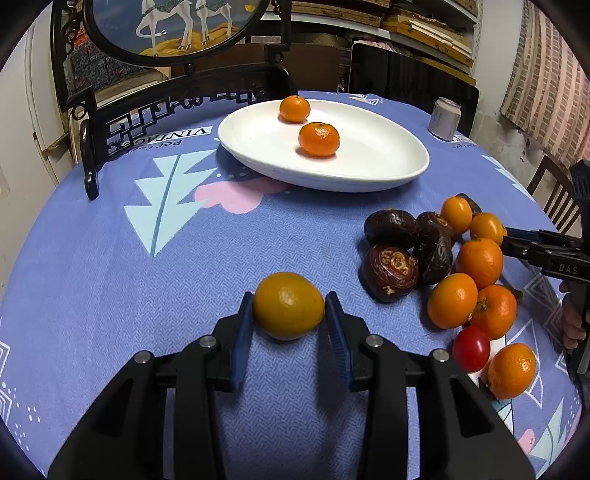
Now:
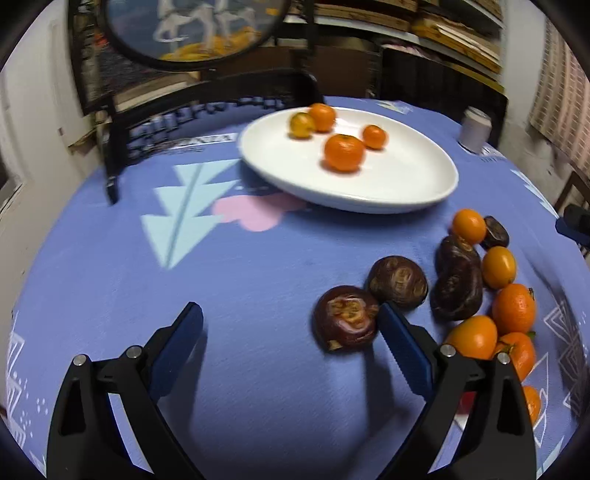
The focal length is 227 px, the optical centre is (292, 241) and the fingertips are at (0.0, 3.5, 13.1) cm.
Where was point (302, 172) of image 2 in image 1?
[280, 157]
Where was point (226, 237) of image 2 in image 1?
[209, 221]
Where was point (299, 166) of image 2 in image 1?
[276, 152]
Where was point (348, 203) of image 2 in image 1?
[326, 180]
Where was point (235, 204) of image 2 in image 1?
[215, 189]
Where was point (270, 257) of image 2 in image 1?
[254, 236]
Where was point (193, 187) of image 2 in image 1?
[173, 177]
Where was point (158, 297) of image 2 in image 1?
[145, 284]
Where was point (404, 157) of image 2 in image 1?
[376, 141]
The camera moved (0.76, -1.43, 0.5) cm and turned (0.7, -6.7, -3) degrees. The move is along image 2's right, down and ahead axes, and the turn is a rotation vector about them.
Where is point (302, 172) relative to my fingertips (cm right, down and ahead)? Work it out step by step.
Same point in image 1: (280, 157)
Lens distortion: too large to triangulate
Depth by eye ≈ 23.1 cm
Right of the camera ≈ 1.1 cm
Down from the camera ≈ -7.2 cm
Offset = (right, down, depth) - fingertips = (1.1, -7.2, 23.1) - (0.0, 3.5, 13.1) = (1.1, -10.7, 10.0) cm
Between the fingers? no
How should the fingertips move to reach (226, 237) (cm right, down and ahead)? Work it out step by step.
Same point in image 1: (209, 221)
Lens distortion: too large to triangulate
Depth by eye ≈ 17.9 cm
Right of the camera ≈ -5.4 cm
Down from the camera ≈ -0.3 cm
Offset = (right, down, depth) - fingertips = (-5.4, -0.3, 17.9) - (0.0, 3.5, 13.1) = (-5.4, -3.8, 4.8) cm
Between the fingers? no
